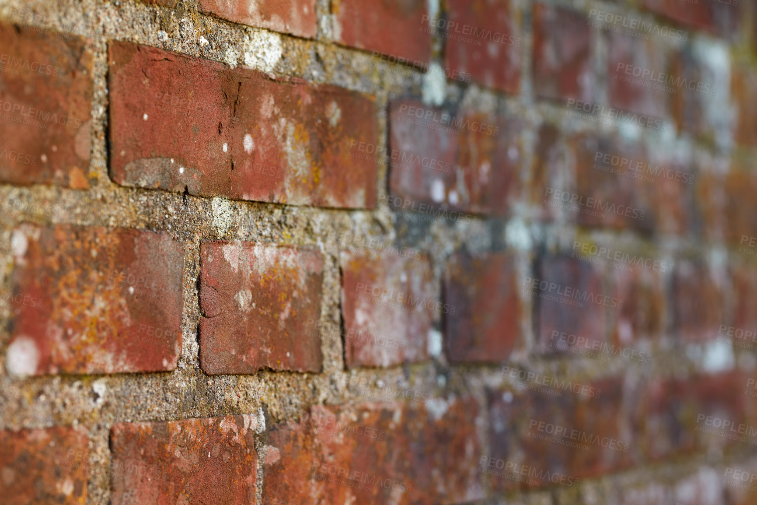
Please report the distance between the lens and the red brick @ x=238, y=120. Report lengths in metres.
I'd say 0.498 metres.
